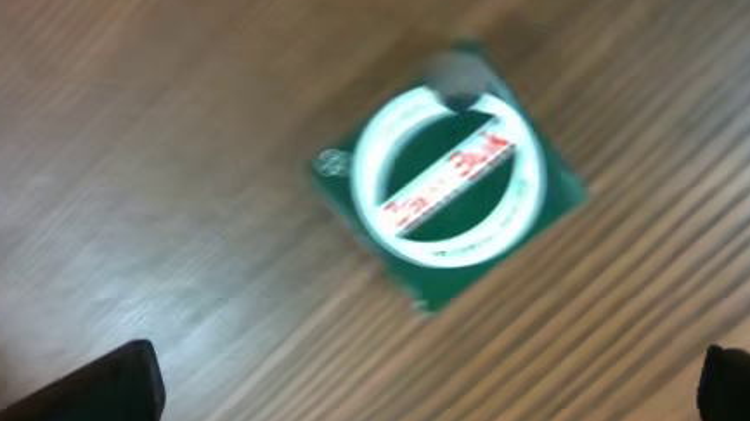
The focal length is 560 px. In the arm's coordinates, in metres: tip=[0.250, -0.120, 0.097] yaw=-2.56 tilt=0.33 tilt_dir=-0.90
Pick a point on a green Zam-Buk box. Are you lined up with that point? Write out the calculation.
Green Zam-Buk box: pixel (447, 182)
Where the gripper would land: (454, 251)
Gap right in the image ≈ -0.002 m
Gap up in the image ≈ 0.022 m
Image right, in the arm's axes = (cos(yaw), sin(yaw)) = (cos(-2.56), sin(-2.56)) = (-0.836, -0.549)
Image up, in the arm's axes = (-sin(yaw), cos(yaw)) = (0.549, -0.836)
Move = gap right × image right + gap up × image up = -0.002 × (-0.836, -0.549) + 0.022 × (0.549, -0.836) = (0.014, -0.017) m
New position = tip + move = (0.250, -0.120) + (0.014, -0.017) = (0.264, -0.137) m
Length of the move = √(0.014² + (-0.017)²) = 0.022 m
Lined up (within 0.02 m)? 0.022 ≥ 0.02, so no
